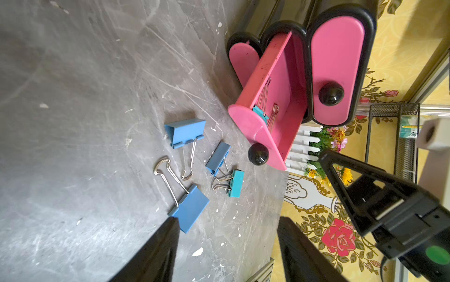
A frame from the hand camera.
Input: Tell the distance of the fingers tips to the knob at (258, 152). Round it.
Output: 5 inches.
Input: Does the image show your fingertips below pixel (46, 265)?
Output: No.
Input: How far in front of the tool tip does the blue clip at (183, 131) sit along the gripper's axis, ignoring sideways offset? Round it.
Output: 4 inches.
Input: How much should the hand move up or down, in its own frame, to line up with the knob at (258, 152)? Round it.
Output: 1 inch down.
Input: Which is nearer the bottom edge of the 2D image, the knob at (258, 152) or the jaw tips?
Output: The jaw tips are closer to the bottom edge than the knob at (258, 152).
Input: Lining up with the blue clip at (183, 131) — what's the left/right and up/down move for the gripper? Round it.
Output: 2 inches to the left, 0 inches up.
